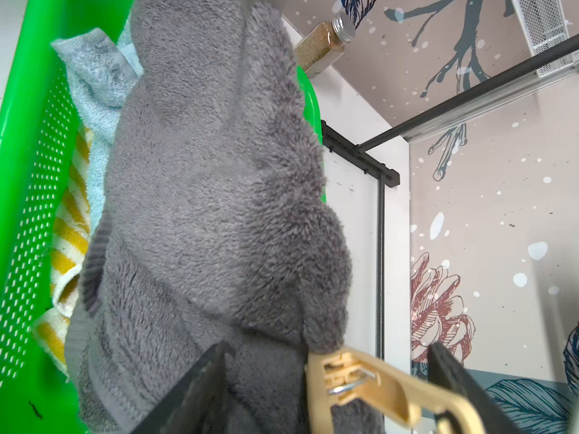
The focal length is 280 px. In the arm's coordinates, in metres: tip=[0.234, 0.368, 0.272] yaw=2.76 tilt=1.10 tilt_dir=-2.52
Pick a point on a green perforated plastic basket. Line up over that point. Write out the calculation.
Green perforated plastic basket: at (14, 210)
Going straight down, the gripper lands at: (329, 357)
Gap right in the picture ≈ -0.094 m
Gap up in the picture ≈ 0.065 m
Picture right, in the arm's axes = (cos(yaw), sin(yaw)) = (cos(2.76), sin(2.76)) = (-0.928, 0.372)
Picture up, in the arm's axes = (-sin(yaw), cos(yaw)) = (-0.372, -0.928)
Move = gap right * picture right + gap up * picture up = -0.094 * (-0.928, 0.372) + 0.065 * (-0.372, -0.928) = (0.063, -0.095) m
Target = tip + move = (0.234, 0.368) + (0.063, -0.095) = (0.297, 0.273) m
Distance to move = sqrt(0.063^2 + (-0.095)^2) = 0.114 m
Lined up before moving (within 0.02 m)? 0.114 >= 0.02, so no
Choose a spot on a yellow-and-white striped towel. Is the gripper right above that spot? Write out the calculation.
Yellow-and-white striped towel: at (66, 226)
Going straight down, the gripper lands at: (329, 357)
Gap right in the picture ≈ -0.068 m
Gap up in the picture ≈ 0.073 m
Picture right, in the arm's axes = (cos(yaw), sin(yaw)) = (cos(2.76), sin(2.76)) = (-0.928, 0.372)
Picture up, in the arm's axes = (-sin(yaw), cos(yaw)) = (-0.372, -0.928)
Move = gap right * picture right + gap up * picture up = -0.068 * (-0.928, 0.372) + 0.073 * (-0.372, -0.928) = (0.036, -0.093) m
Target = tip + move = (0.234, 0.368) + (0.036, -0.093) = (0.270, 0.275) m
Distance to move = sqrt(0.036^2 + (-0.093)^2) = 0.100 m
Lined up (within 0.02 m)? 0.100 >= 0.02, so no
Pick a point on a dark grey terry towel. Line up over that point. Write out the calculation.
Dark grey terry towel: at (210, 210)
Going straight down, the gripper lands at: (329, 357)
Gap right in the picture ≈ -0.037 m
Gap up in the picture ≈ 0.047 m
Picture right, in the arm's axes = (cos(yaw), sin(yaw)) = (cos(2.76), sin(2.76)) = (-0.928, 0.372)
Picture up, in the arm's axes = (-sin(yaw), cos(yaw)) = (-0.372, -0.928)
Move = gap right * picture right + gap up * picture up = -0.037 * (-0.928, 0.372) + 0.047 * (-0.372, -0.928) = (0.017, -0.057) m
Target = tip + move = (0.234, 0.368) + (0.017, -0.057) = (0.251, 0.311) m
Distance to move = sqrt(0.017^2 + (-0.057)^2) = 0.059 m
Lined up before moving (within 0.02 m)? 0.059 >= 0.02, so no
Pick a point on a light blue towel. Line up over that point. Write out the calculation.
Light blue towel: at (97, 66)
Going straight down, the gripper lands at: (329, 357)
Gap right in the picture ≈ -0.082 m
Gap up in the picture ≈ 0.159 m
Picture right, in the arm's axes = (cos(yaw), sin(yaw)) = (cos(2.76), sin(2.76)) = (-0.928, 0.372)
Picture up, in the arm's axes = (-sin(yaw), cos(yaw)) = (-0.372, -0.928)
Move = gap right * picture right + gap up * picture up = -0.082 * (-0.928, 0.372) + 0.159 * (-0.372, -0.928) = (0.017, -0.178) m
Target = tip + move = (0.234, 0.368) + (0.017, -0.178) = (0.251, 0.190) m
Distance to move = sqrt(0.017^2 + (-0.178)^2) = 0.179 m
Lined up before moving (within 0.02 m)? 0.179 >= 0.02, so no
